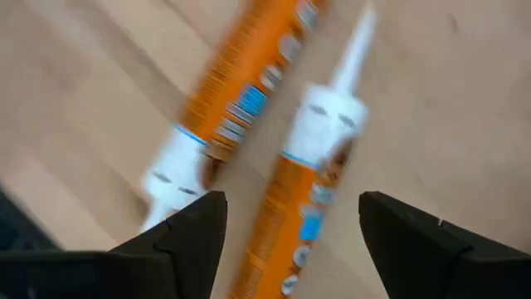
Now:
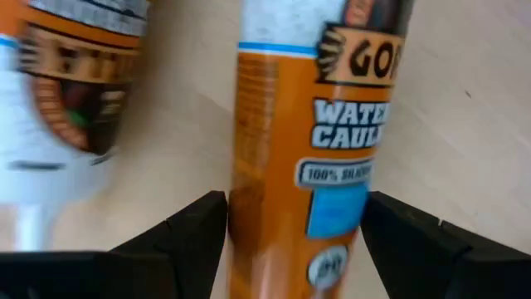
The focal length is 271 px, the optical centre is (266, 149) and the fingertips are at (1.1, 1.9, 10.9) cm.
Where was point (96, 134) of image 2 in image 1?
[210, 181]
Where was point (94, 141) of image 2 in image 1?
[208, 184]
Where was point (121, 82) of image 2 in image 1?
[228, 161]
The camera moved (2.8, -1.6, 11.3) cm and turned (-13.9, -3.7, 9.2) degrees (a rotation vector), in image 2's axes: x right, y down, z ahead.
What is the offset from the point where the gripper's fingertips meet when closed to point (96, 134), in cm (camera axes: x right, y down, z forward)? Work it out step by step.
In image 1: (210, 181)
Lens distortion: small
With the camera's turn undone = (210, 181) rotated by (13.9, 3.7, -9.2) degrees = (229, 122)
Disparity in x = 229 − 96 = 133 px
Pixels from centre = 229 − 266 = -37 px
Depth = (focal length × move right − pixels from centre × move ahead) / disparity = (271 × 2.8 − (-37) × 11.3) / 133 = (758.8 − (-418.1)) / 133 = 1176.9 / 133 = 8.8 cm
Right of the camera = (x − centre x) × depth / focal length = (96 − 266) × 8.8 / 271 = -5.5 cm
Down from the camera = (y − centre y) × depth / focal length = (134 − 149) × 8.8 / 271 = -0.5 cm
From the fingertips = (right, down, depth) − fingertips = (-5.5, -0.5, 8.8) − (1.1, 1.9, 10.9) = (-6.6, -2.4, -2.1) cm
Between the fingers? no
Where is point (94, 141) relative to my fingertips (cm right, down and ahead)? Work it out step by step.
In image 1: (208, 184)
Lens distortion: small
With the camera's turn undone = (208, 184) rotated by (13.9, 3.7, -9.2) degrees = (227, 125)
Disparity in x = 227 − 94 = 133 px
Pixels from centre = 227 − 266 = -39 px
Depth = (focal length × move right − pixels from centre × move ahead) / disparity = (271 × 2.8 − (-39) × 11.3) / 133 = (758.8 − (-440.7)) / 133 = 1199.5 / 133 = 9.0 cm
Right of the camera = (x − centre x) × depth / focal length = (94 − 266) × 9.0 / 271 = -5.7 cm
Down from the camera = (y − centre y) × depth / focal length = (141 − 149) × 9.0 / 271 = -0.3 cm
From the fingertips = (right, down, depth) − fingertips = (-5.7, -0.3, 9.0) − (1.1, 1.9, 10.9) = (-6.8, -2.2, -1.9) cm
Between the fingers? no
